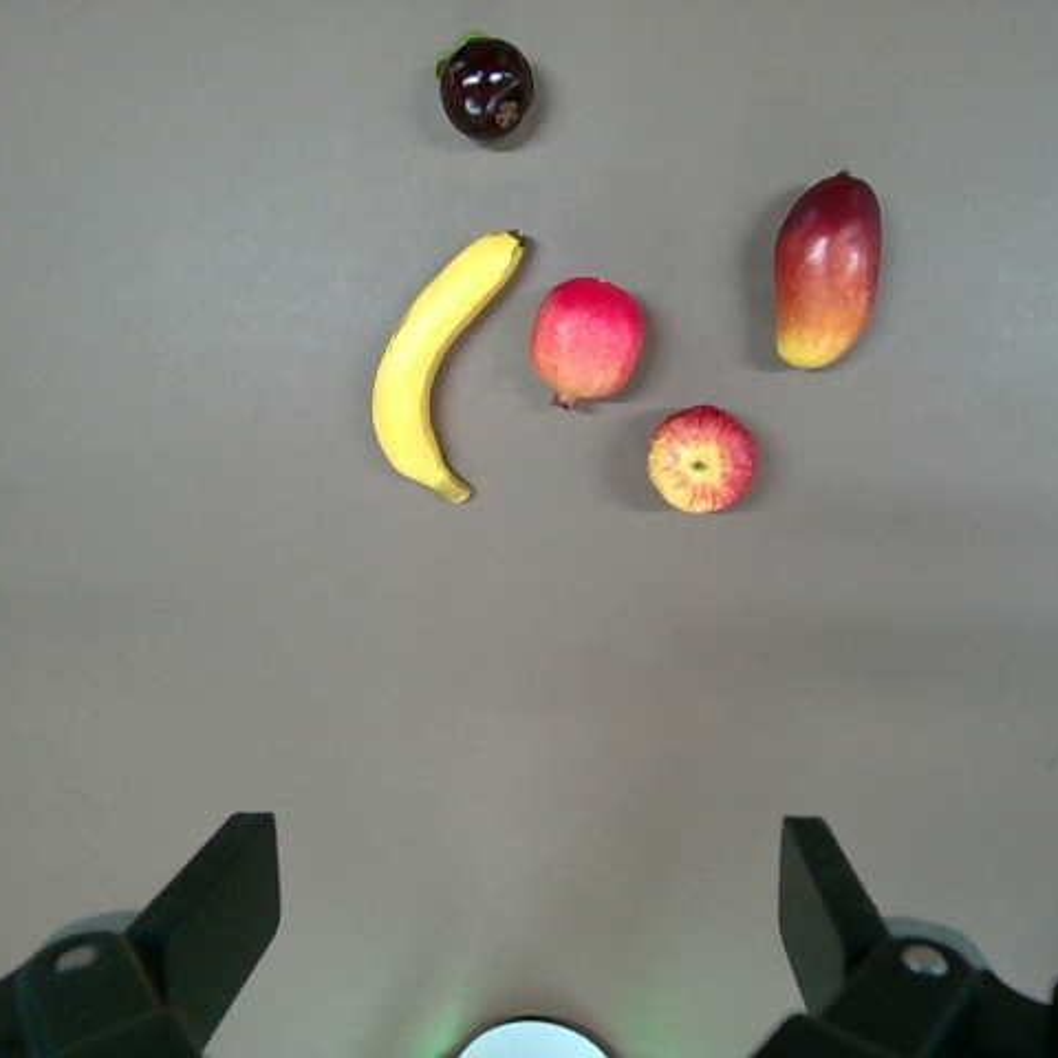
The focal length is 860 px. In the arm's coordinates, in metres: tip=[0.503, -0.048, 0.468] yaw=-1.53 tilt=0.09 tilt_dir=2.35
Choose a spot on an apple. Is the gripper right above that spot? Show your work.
Apple: at (699, 446)
Going straight down, the gripper lands at: (610, 528)
Offset right in the image ≈ 0.061 m
Offset up in the image ≈ 0.063 m
Image right, in the arm's axes = (cos(yaw), sin(yaw)) = (cos(-1.53), sin(-1.53)) = (0.041, -0.999)
Image up, in the arm's axes = (-sin(yaw), cos(yaw)) = (0.999, 0.041)
Move = offset right * image right + offset up * image up = 0.061 * (0.041, -0.999) + 0.063 * (0.999, 0.041) = (0.065, -0.058) m
New position = tip + move = (0.503, -0.048) + (0.065, -0.058) = (0.568, -0.106) m
Distance to move = sqrt(0.065^2 + (-0.058)^2) = 0.087 m
Lined up (within 0.02 m)? 0.087 >= 0.02, so no
